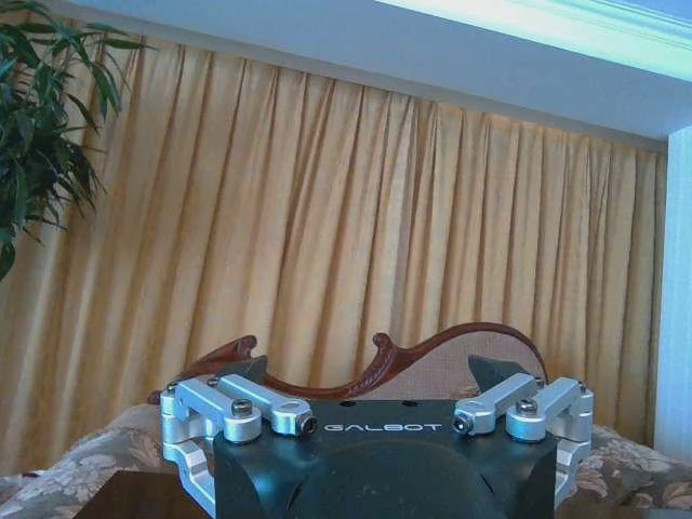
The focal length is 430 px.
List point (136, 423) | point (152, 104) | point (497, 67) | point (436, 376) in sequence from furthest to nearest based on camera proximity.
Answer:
1. point (152, 104)
2. point (497, 67)
3. point (436, 376)
4. point (136, 423)

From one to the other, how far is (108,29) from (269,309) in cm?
140.9

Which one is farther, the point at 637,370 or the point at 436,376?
the point at 637,370

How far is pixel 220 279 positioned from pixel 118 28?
1.405m

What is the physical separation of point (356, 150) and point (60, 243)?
5.315ft

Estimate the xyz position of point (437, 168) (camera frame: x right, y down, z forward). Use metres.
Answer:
(0.534, -0.577, 2.540)

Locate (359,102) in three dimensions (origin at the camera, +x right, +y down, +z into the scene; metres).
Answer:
(0.069, -0.947, 2.477)

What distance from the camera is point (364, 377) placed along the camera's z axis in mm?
1809

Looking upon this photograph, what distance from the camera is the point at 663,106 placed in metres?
2.134

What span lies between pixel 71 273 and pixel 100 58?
44.58 inches

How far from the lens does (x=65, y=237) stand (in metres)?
2.119

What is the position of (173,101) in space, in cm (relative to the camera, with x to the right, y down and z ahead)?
(-93.5, -88.0, 227.8)

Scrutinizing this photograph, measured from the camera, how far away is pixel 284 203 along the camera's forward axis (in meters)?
2.339

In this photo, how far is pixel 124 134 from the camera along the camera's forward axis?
2.215m

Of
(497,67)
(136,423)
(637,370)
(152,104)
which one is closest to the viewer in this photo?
(136,423)

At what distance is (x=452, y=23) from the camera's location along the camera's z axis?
1735mm

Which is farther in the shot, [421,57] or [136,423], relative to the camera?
[421,57]

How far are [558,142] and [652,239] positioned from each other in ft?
2.925

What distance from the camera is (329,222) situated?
2.388 metres

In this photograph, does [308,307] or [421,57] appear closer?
[421,57]

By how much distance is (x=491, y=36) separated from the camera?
5.867 ft

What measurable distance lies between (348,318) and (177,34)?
1.765 meters

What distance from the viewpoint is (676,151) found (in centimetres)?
231.2
